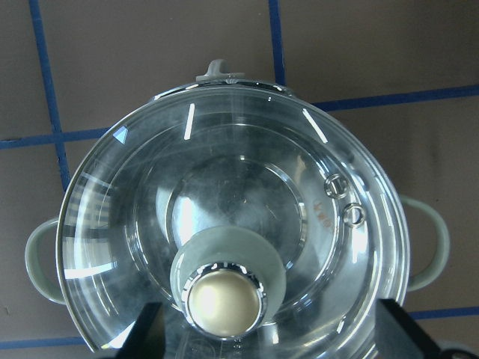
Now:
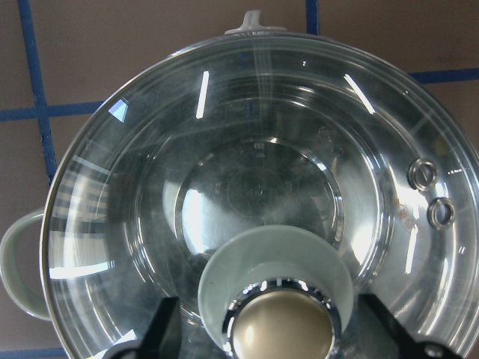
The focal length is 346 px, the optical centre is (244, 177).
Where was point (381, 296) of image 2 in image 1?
[331, 286]
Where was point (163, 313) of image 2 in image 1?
on the gripper
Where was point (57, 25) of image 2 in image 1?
[69, 67]
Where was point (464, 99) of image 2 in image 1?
[413, 118]
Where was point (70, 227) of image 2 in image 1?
[79, 234]
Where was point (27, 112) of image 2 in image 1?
[46, 138]
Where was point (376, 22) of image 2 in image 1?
[332, 56]
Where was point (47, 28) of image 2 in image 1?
[61, 70]
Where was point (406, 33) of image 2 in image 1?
[359, 64]
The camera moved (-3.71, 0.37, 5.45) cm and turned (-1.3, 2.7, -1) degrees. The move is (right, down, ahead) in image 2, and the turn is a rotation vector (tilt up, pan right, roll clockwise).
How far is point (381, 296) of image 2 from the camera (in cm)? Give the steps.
Same point in image 1: (331, 286)
Lens distortion: small
Without the rotation = (331, 286) rotated by (1.3, -2.7, 1) degrees = (312, 278)
Parallax in x = 312 - 381 = -69 px
Pixels from centre = 312 - 244 = 68 px
Depth = (focal length * move right - pixels from centre * move ahead) / parallax = (346 * (-3.71) - 68 * 5.45) / (-69) = (-1283.66 - 370.6) / (-69) = -1654.26 / (-69) = 24.0 cm
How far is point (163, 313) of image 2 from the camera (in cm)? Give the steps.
Same point in image 1: it moves with the camera, so can't triangulate
Depth by eye ≈ 13.2 cm
